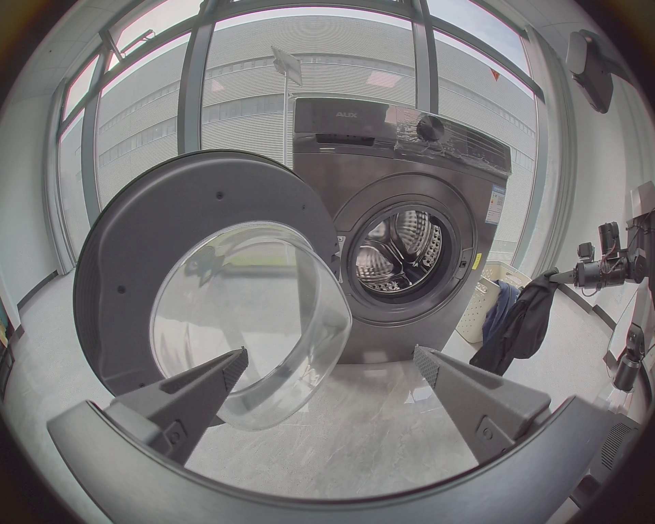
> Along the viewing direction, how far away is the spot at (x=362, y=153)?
0.330 m
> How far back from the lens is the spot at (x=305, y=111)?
0.289 m
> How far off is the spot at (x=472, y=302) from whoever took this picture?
0.688 m
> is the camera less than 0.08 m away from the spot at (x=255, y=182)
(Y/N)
N
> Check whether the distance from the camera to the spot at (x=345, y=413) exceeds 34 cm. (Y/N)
Y
